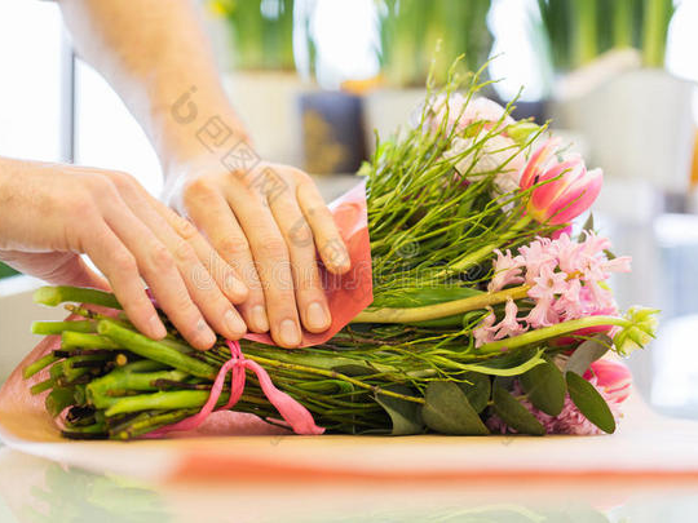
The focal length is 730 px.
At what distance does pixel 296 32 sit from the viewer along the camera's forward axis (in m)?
3.37

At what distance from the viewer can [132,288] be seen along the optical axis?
1.65 ft

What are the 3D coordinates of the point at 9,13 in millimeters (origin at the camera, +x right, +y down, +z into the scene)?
(-1058, -773, 2266)

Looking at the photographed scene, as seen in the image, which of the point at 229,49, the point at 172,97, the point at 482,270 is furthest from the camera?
the point at 229,49

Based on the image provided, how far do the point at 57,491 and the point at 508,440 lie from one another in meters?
0.31

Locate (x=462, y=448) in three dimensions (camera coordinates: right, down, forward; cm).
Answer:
(8, 13, 49)

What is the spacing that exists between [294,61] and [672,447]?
3048mm

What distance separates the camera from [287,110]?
2866 millimetres

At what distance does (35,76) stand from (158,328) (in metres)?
2.34

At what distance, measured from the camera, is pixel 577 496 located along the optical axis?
38 cm

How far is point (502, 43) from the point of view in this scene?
3449 millimetres

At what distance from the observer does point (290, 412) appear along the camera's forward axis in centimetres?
53

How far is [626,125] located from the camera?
2705 mm

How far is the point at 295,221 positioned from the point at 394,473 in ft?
0.79

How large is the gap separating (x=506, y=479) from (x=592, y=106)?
8.78 ft

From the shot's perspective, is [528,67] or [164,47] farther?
[528,67]

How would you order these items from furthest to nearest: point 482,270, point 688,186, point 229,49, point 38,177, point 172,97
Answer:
point 229,49, point 688,186, point 172,97, point 482,270, point 38,177

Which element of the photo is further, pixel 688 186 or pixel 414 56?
pixel 414 56

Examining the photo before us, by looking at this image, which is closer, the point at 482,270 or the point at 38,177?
the point at 38,177

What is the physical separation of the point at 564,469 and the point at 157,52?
1.86 feet

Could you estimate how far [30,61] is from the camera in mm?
2465

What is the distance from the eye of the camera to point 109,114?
275 centimetres

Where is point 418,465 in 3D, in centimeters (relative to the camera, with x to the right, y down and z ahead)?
(4, 12, 44)
